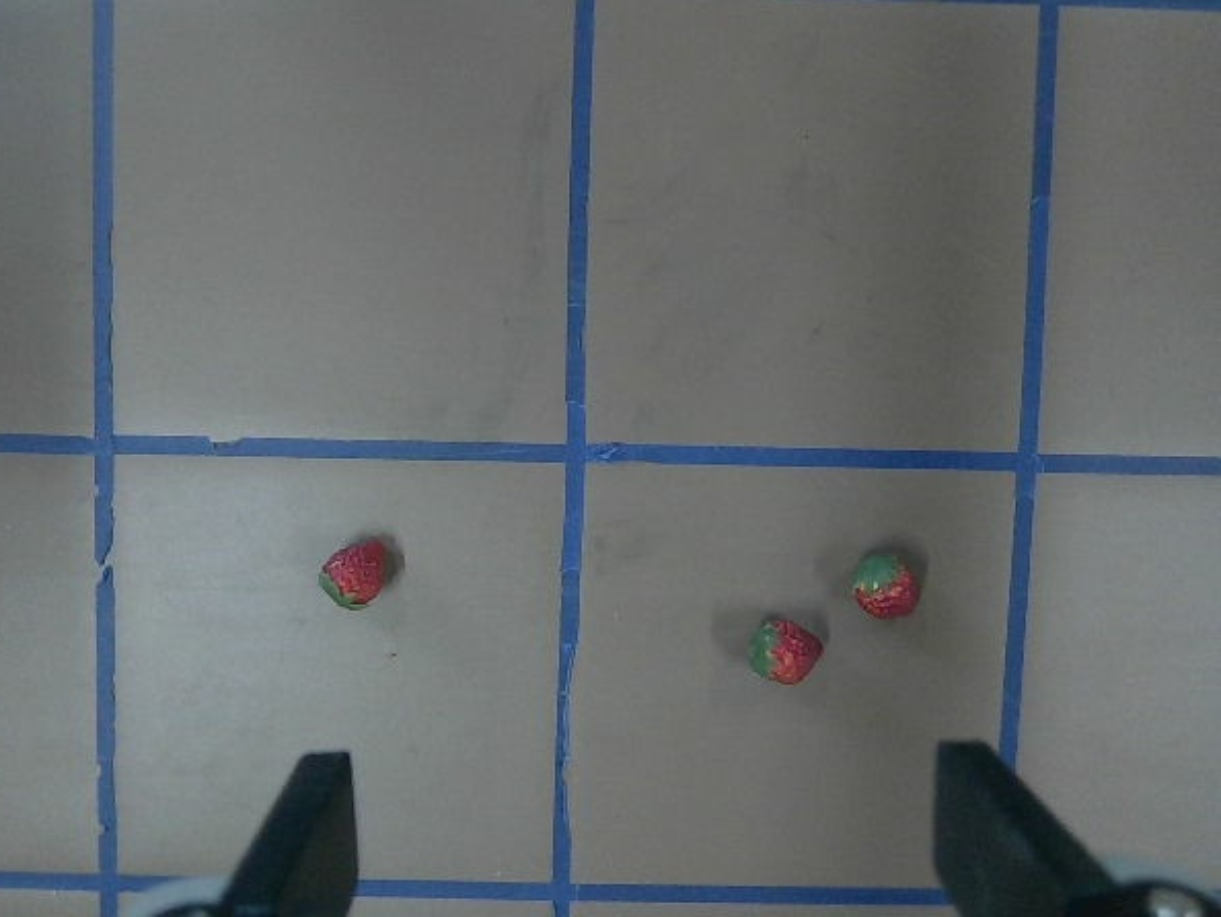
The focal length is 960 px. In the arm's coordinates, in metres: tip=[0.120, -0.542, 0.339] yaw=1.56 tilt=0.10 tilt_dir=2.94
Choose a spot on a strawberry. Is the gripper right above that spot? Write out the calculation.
Strawberry: pixel (354, 572)
Going straight down, the gripper lands at: (585, 531)
Error right in the image ~ -0.115 m
Error up in the image ~ -0.015 m
Image right, in the arm's axes = (cos(yaw), sin(yaw)) = (cos(1.56), sin(1.56)) = (0.011, 1.000)
Image up, in the arm's axes = (-sin(yaw), cos(yaw)) = (-1.000, 0.011)
Move = error right * image right + error up * image up = -0.115 * (0.011, 1.000) + (-0.015) * (-1.000, 0.011) = (0.014, -0.115) m
New position = tip + move = (0.120, -0.542) + (0.014, -0.115) = (0.134, -0.657) m
Length of the move = sqrt(0.014**2 + (-0.115)**2) = 0.116 m
Lined up (within 0.02 m)? 0.116 >= 0.02, so no
